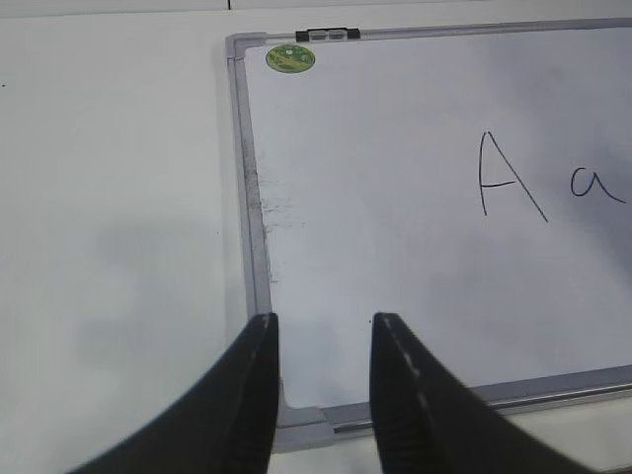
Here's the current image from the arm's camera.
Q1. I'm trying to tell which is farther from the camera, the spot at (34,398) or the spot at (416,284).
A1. the spot at (416,284)

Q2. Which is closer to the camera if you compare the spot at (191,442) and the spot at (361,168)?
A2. the spot at (191,442)

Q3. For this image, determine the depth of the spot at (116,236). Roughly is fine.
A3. approximately 38 cm

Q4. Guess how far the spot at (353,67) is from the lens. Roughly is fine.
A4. approximately 53 cm

